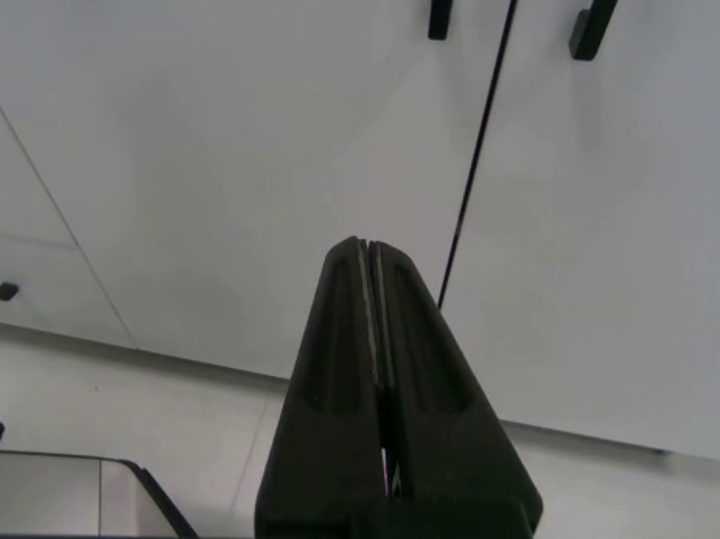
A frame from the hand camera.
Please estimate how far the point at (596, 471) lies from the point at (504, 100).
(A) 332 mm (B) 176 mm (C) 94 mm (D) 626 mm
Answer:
(D)
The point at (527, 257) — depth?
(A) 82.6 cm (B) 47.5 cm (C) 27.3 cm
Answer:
(B)
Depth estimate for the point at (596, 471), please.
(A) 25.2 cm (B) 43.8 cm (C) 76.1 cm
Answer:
(C)
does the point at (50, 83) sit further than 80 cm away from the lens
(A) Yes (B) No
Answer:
(B)
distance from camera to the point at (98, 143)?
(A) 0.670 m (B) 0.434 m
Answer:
(B)
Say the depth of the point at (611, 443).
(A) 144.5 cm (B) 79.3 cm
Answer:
(B)
